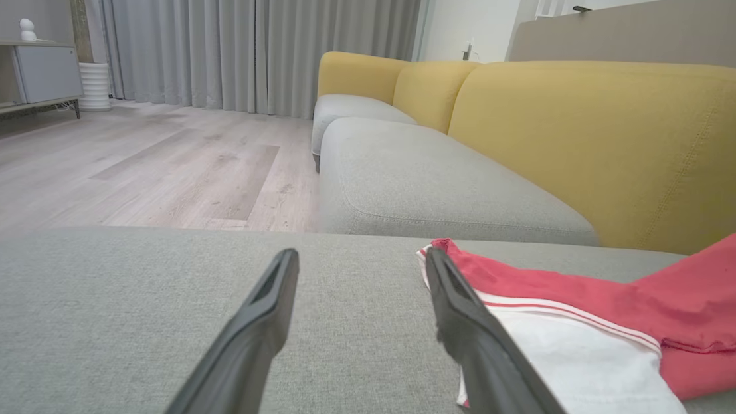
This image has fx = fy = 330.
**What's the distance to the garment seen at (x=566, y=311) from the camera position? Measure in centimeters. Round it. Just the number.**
24

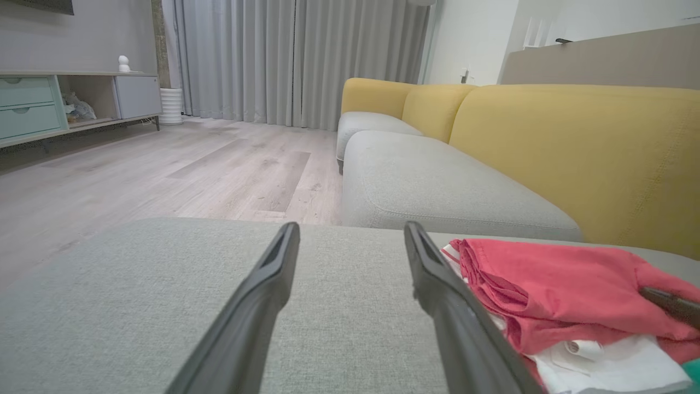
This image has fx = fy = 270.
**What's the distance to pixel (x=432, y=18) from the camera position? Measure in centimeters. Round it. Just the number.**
295

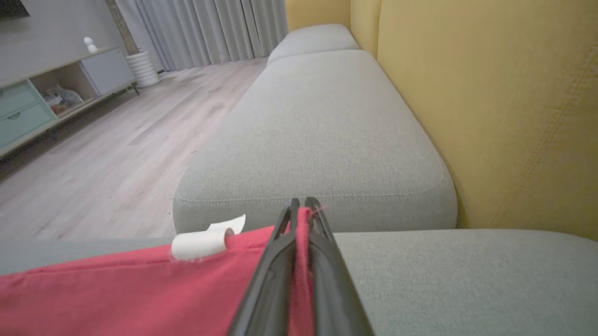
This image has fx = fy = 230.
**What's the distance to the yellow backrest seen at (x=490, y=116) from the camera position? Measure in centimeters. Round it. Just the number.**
33

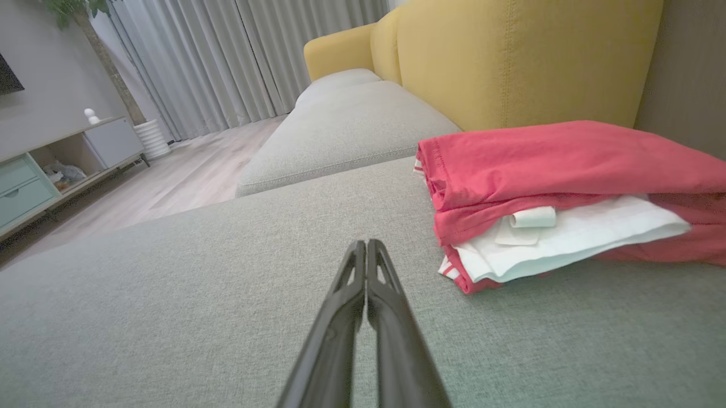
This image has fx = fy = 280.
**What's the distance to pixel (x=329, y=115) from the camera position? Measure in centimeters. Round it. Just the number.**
85

